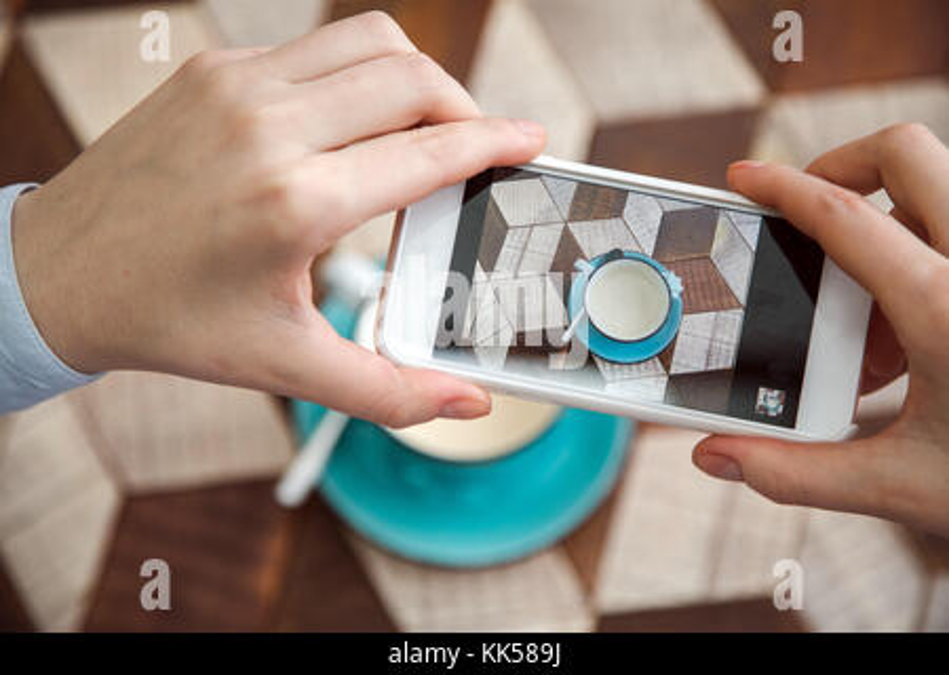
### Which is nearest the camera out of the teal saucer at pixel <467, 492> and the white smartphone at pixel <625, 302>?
The white smartphone

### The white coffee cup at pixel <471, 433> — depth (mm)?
448 mm

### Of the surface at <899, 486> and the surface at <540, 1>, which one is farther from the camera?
The surface at <540, 1>

